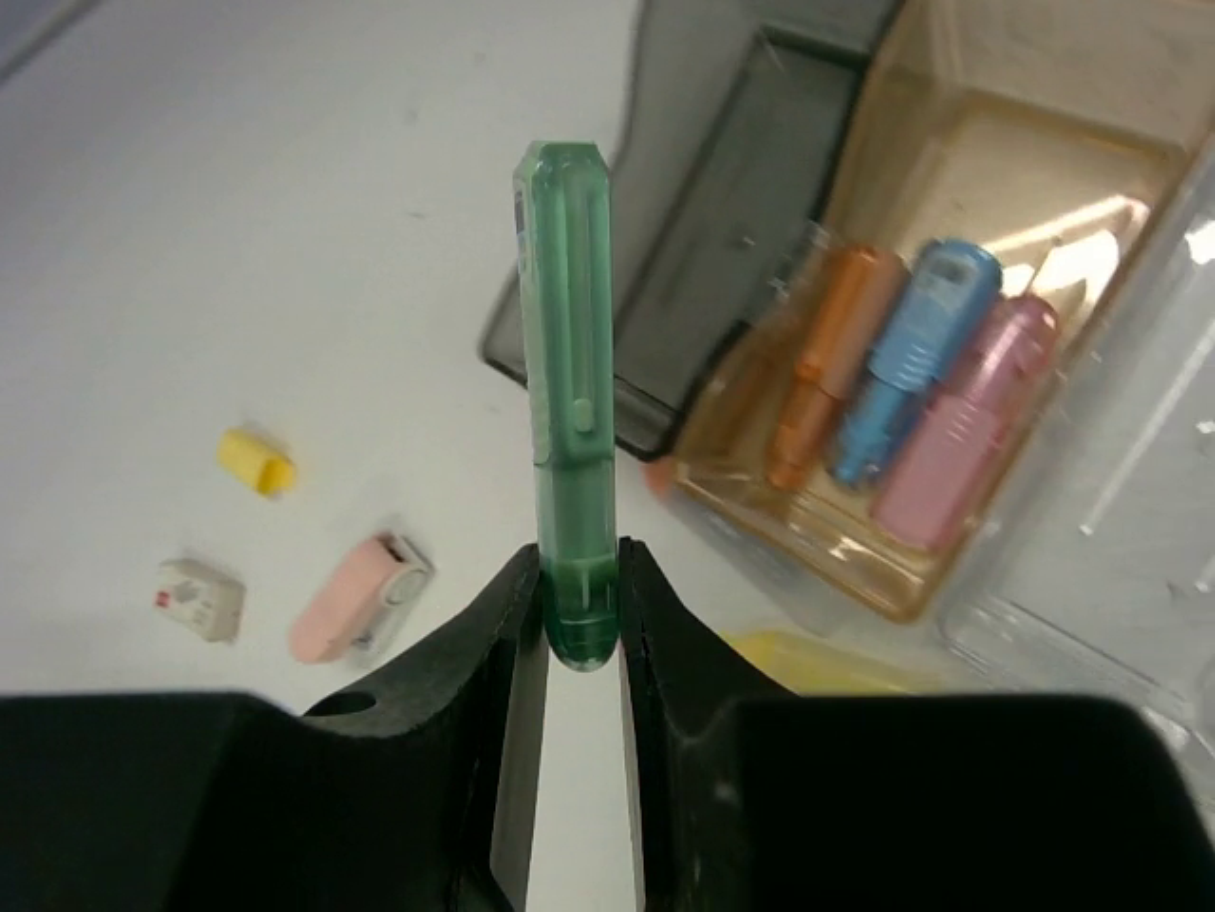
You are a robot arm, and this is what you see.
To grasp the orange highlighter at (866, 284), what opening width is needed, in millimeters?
Somewhere near 19mm.
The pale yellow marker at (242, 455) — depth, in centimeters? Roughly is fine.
The camera is 39cm from the pale yellow marker at (242, 455).
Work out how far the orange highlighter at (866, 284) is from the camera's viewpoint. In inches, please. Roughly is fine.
Approximately 9in.
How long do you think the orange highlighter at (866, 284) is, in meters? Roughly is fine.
Estimated 0.08m.
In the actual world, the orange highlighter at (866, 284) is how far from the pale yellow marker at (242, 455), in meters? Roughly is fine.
Looks like 0.32m.
